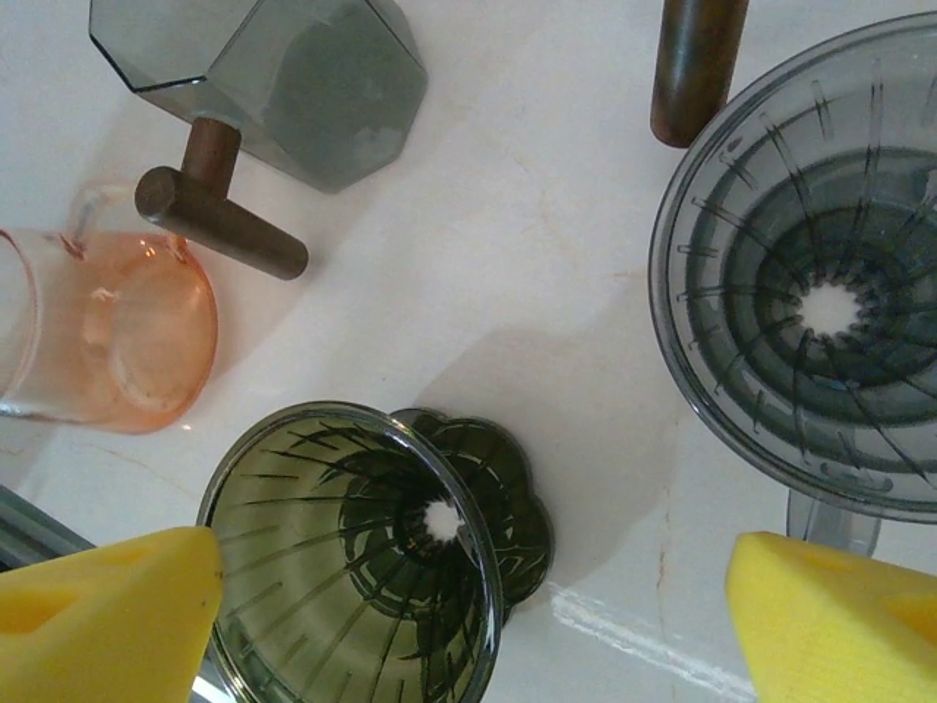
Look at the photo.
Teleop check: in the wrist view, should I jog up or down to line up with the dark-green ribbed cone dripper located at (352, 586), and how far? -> Down 10.1 centimeters.
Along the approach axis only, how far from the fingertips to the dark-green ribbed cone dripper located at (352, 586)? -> 8.2 centimeters.
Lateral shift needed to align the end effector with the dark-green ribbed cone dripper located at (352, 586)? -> Left 4.4 centimeters.
